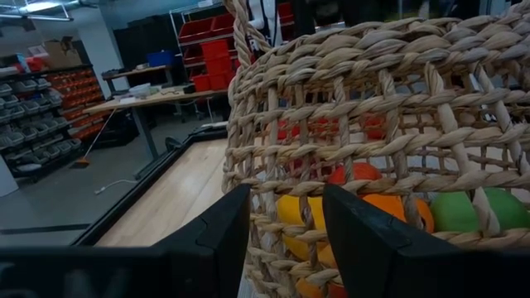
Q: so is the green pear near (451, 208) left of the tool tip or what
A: no
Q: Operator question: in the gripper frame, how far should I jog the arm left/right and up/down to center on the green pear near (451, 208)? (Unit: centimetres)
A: right by 16.1 cm and down by 7.9 cm
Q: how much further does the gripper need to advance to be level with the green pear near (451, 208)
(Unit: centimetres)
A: 11.8 cm
